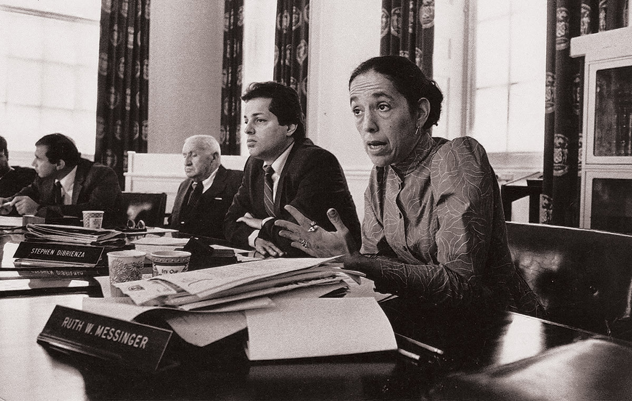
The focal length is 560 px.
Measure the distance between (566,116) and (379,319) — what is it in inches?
91.9

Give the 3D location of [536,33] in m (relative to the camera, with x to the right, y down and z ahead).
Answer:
(1.27, -0.96, 3.25)

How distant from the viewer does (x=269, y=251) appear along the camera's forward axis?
1813 millimetres

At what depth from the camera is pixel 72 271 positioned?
1.36 metres

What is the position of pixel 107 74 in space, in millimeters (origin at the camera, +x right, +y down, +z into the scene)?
(-1902, -1154, 5137)

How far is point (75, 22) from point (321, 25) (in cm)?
239

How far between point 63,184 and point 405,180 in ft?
8.90

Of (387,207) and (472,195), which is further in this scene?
(387,207)

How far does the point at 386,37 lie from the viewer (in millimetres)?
3639

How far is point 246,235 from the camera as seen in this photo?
2.30 meters

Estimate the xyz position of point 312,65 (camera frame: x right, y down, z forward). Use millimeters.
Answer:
(-28, -1108, 4625)

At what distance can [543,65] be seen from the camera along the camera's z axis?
3201 mm

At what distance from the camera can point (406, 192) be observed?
141 centimetres

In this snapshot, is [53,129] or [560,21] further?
[53,129]

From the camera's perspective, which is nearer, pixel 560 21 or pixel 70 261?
pixel 70 261

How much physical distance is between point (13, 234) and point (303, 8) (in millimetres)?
3179

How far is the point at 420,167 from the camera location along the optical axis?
1.42m

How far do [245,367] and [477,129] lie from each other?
3.25 m

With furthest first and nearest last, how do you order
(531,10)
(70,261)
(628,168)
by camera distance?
1. (531,10)
2. (628,168)
3. (70,261)

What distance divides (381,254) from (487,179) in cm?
36

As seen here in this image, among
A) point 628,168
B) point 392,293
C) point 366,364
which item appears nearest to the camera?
point 366,364

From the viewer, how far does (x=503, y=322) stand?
91 centimetres

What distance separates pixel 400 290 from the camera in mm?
1098
